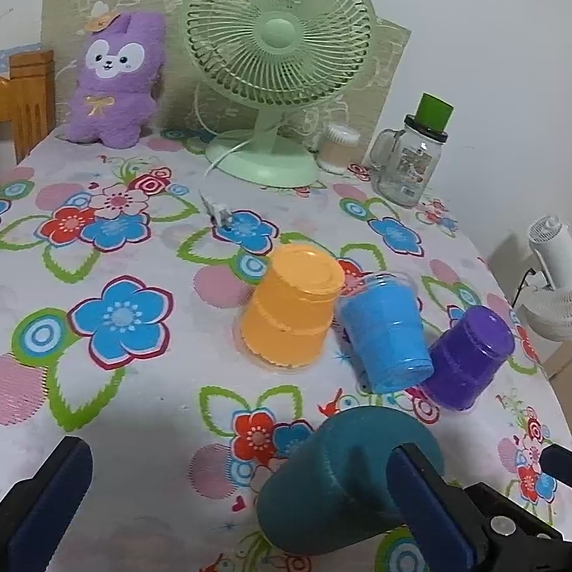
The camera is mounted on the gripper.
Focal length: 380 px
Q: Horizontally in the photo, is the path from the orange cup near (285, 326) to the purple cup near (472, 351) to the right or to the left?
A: right
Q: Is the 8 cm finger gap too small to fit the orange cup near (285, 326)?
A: no
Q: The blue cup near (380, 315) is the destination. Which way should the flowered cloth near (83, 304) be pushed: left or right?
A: right
